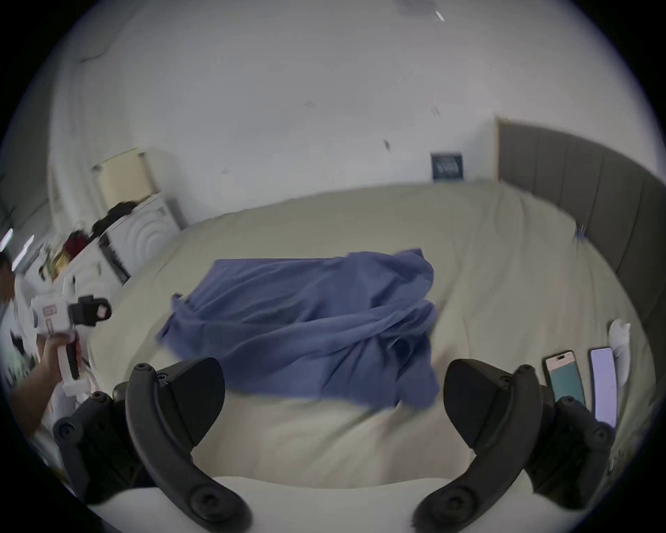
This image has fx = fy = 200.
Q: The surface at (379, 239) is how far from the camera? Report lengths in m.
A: 0.491 m
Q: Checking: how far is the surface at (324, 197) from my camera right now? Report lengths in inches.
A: 35.8 in
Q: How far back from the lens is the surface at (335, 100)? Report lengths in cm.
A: 74.9 cm
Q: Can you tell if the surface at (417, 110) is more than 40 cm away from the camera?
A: Yes
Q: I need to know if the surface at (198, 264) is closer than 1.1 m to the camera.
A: Yes
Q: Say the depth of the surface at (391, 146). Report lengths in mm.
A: 852 mm
